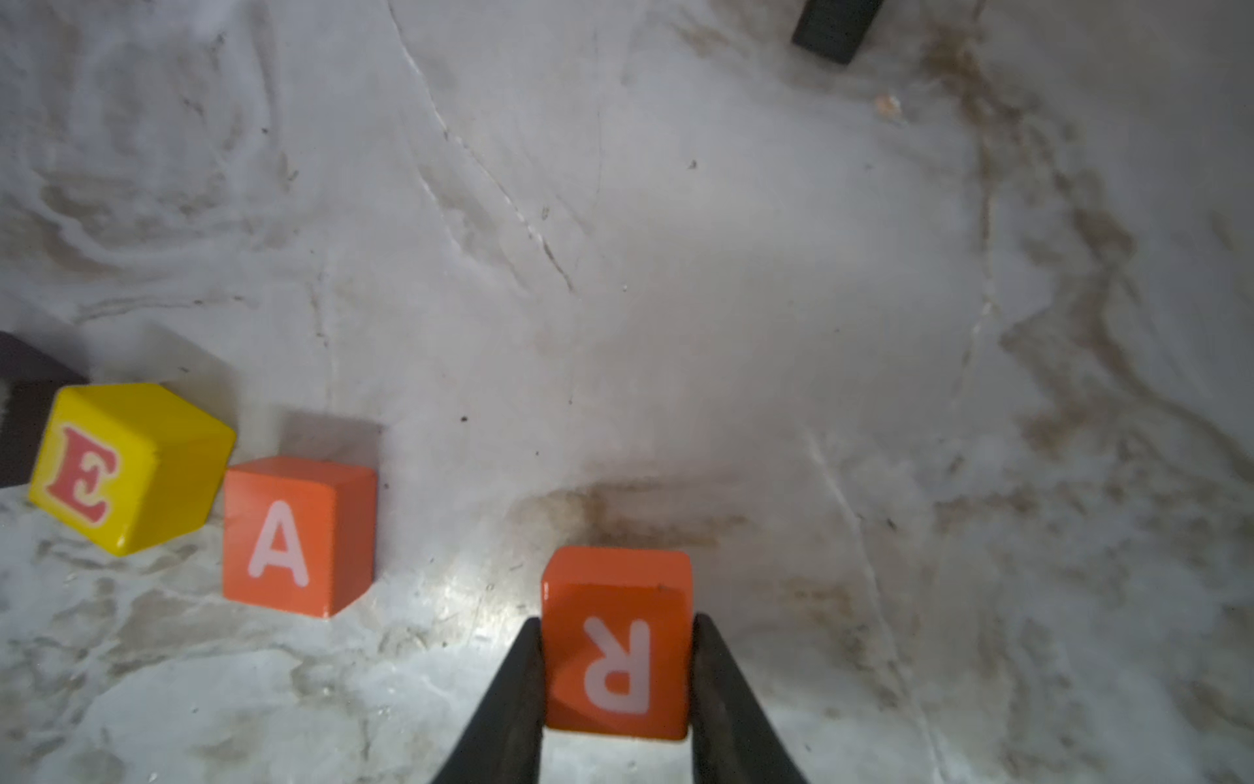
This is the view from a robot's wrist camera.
the block near (616,597), width Answer: 0.029 meters.
What's the depth to the block near (616,597)? Answer: 0.083 meters.
